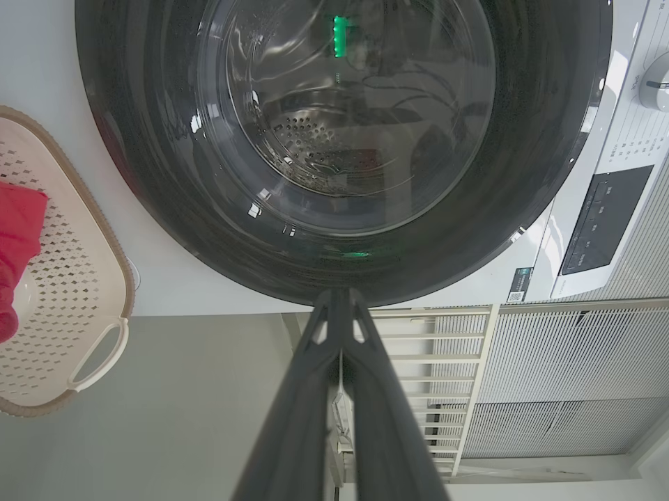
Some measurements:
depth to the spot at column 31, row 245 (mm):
362
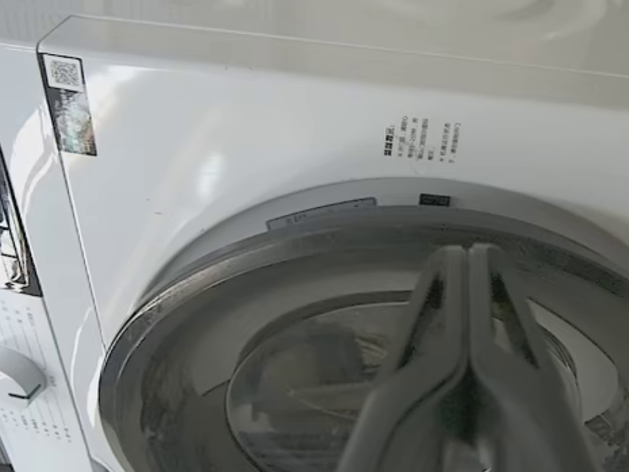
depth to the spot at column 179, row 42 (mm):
419
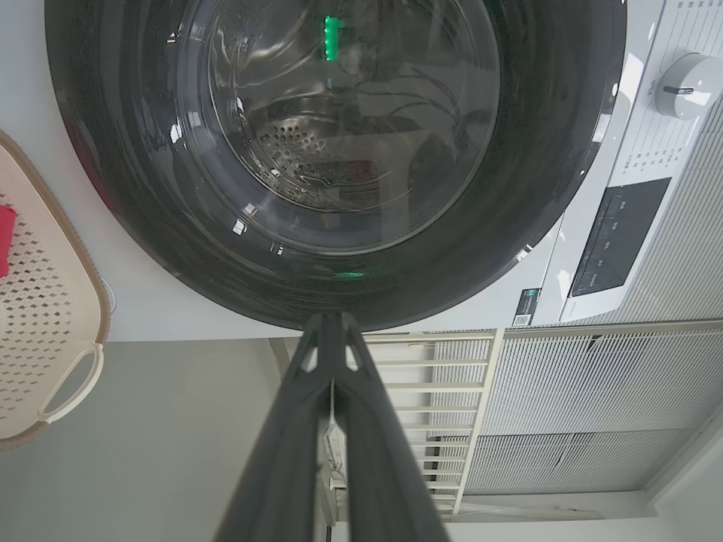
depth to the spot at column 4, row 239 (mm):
334
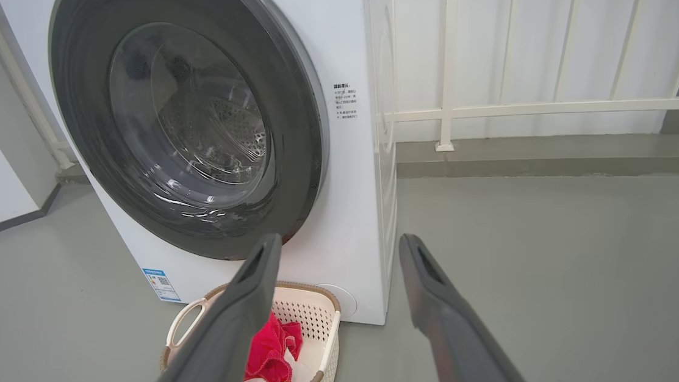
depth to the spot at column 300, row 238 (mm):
537
